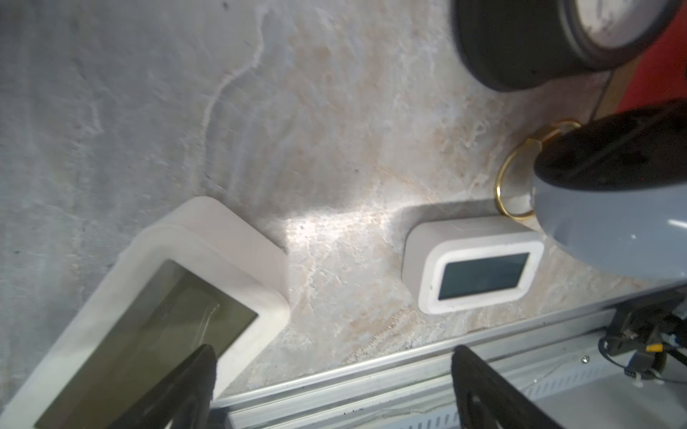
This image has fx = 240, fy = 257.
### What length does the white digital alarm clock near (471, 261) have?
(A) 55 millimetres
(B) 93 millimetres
(B)

